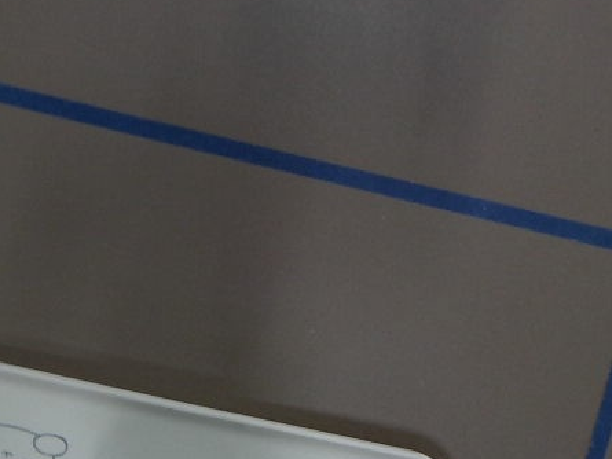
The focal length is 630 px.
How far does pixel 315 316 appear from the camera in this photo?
0.35m

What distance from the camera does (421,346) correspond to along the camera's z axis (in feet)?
1.15

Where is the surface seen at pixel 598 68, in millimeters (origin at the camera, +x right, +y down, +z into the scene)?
(154, -85, 349)

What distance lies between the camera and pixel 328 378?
348 mm

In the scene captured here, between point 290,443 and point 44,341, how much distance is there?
147 mm

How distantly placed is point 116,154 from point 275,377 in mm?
150

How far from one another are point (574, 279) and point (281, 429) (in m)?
0.18

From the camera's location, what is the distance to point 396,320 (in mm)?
349

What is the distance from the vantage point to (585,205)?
35.1 centimetres

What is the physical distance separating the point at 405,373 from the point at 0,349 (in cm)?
22.4

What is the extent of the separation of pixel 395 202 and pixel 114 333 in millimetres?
169

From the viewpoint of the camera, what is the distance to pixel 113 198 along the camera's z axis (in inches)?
13.40

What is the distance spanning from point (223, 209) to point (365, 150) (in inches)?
3.25

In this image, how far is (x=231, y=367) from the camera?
0.35 meters

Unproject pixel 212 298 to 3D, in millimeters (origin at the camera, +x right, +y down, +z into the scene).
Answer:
(-51, 38, 344)

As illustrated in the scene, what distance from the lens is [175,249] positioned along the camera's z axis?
343mm

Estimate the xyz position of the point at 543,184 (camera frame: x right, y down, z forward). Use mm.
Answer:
(127, -24, 350)

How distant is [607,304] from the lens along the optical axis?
1.159ft
